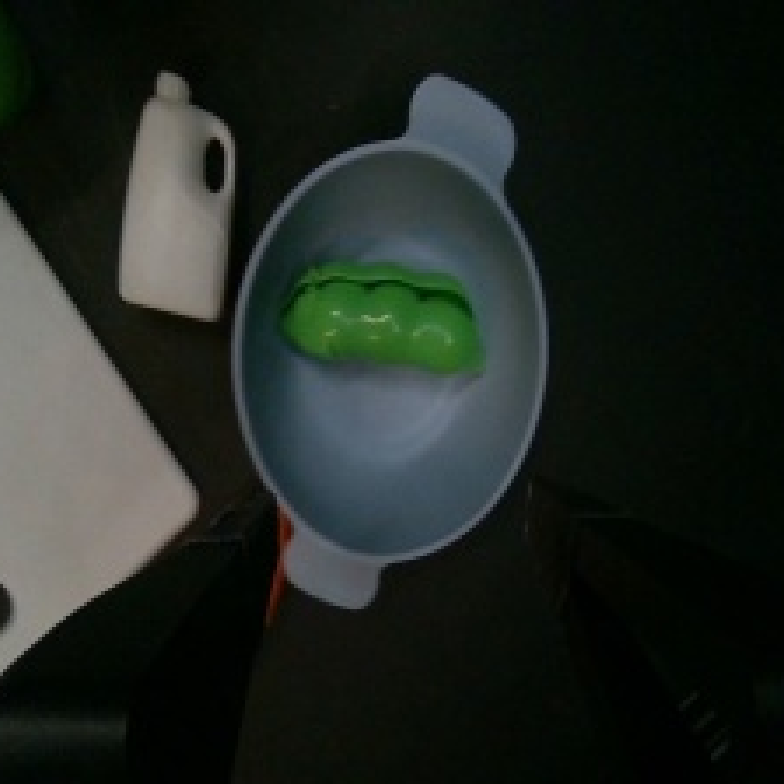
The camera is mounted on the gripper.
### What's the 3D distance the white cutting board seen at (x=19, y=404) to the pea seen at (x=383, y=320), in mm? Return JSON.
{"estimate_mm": 170}

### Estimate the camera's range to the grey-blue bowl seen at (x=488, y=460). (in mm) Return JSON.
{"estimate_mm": 249}

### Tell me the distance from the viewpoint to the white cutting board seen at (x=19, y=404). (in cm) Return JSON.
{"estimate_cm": 25.1}

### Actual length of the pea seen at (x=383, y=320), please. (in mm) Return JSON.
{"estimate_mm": 82}

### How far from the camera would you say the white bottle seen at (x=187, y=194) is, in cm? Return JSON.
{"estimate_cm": 21.7}

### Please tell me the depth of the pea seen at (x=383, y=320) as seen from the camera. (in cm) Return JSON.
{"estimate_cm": 22.9}

